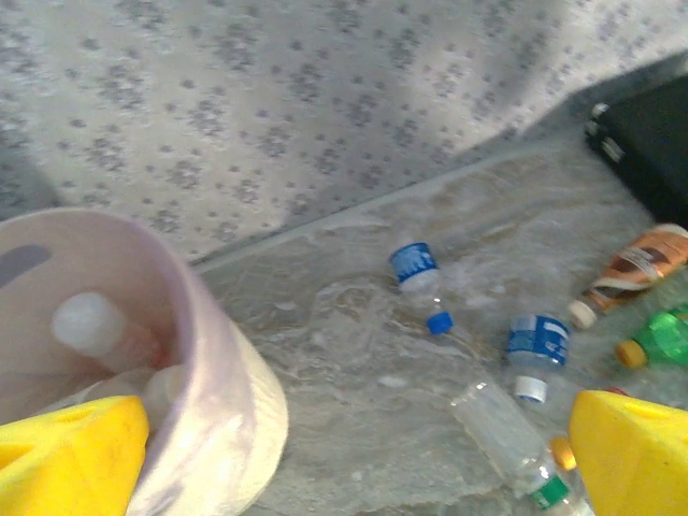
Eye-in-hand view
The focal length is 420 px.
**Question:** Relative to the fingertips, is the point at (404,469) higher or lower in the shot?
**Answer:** lower

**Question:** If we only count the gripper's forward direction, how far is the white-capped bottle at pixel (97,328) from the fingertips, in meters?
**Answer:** 0.254 meters

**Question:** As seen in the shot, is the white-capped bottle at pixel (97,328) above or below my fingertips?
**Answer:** above

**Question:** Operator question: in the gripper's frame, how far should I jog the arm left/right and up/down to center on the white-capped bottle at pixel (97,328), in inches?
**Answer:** left 9.5 inches, down 6.2 inches

